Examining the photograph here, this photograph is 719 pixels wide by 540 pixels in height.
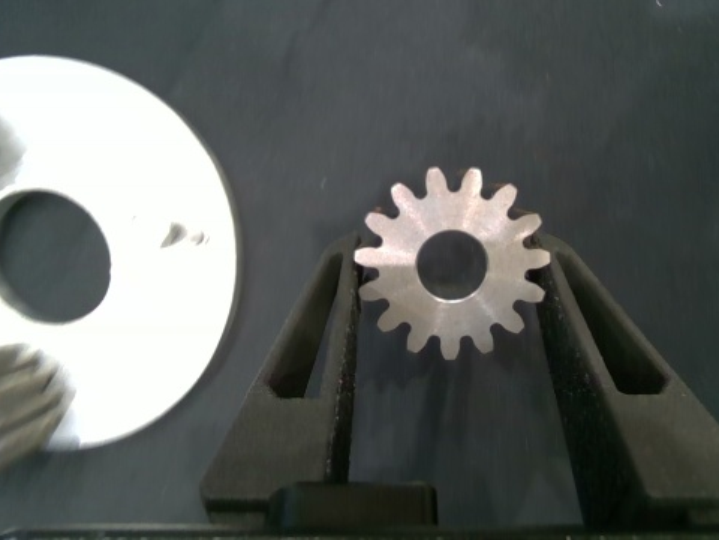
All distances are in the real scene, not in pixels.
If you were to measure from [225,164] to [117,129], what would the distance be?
0.121 feet

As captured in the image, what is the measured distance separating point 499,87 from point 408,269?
0.313ft

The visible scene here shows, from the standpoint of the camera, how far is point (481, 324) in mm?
104

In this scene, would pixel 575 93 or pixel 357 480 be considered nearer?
pixel 575 93

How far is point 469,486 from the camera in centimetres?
18.2

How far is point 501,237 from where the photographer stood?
0.101 meters

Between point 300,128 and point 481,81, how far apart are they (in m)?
0.066

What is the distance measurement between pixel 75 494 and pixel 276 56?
0.186 meters

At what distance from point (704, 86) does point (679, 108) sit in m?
0.011

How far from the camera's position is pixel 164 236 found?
17.6cm

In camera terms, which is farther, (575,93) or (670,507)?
(575,93)

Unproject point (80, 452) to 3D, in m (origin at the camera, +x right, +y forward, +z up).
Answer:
(-0.109, 0.199, -0.071)

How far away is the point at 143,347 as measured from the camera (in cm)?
18.2

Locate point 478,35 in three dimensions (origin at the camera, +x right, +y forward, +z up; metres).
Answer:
(0.041, 0.164, 0.081)

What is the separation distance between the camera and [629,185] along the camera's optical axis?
0.163 metres

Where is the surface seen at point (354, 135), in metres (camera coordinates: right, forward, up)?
(-0.001, 0.172, 0.047)

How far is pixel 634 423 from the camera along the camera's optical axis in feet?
0.223

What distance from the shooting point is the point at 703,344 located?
0.545 feet

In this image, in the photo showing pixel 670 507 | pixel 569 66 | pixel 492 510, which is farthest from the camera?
pixel 492 510

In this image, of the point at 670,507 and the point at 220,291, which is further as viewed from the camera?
the point at 220,291

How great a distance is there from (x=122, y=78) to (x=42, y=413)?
0.120 metres

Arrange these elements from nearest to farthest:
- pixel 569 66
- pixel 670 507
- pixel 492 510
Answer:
pixel 670 507 < pixel 569 66 < pixel 492 510

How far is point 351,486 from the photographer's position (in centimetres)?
6.0
